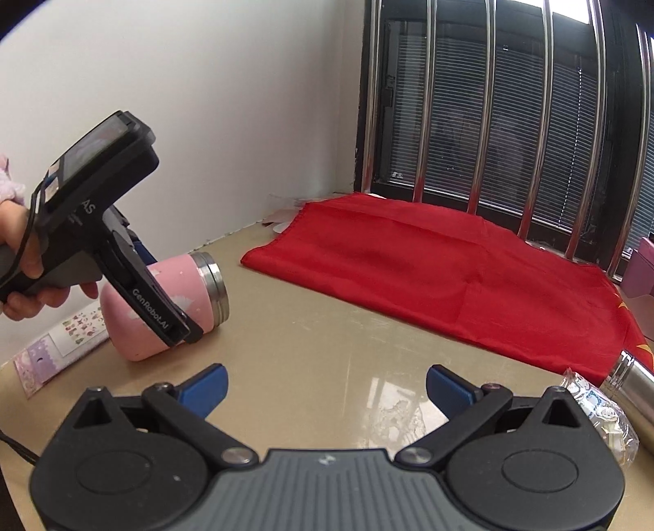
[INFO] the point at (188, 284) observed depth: 24.1 centimetres
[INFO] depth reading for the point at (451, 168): 62.4 centimetres
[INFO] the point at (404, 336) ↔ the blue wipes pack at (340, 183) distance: blue wipes pack not found
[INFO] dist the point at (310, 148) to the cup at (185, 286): 55.9 centimetres
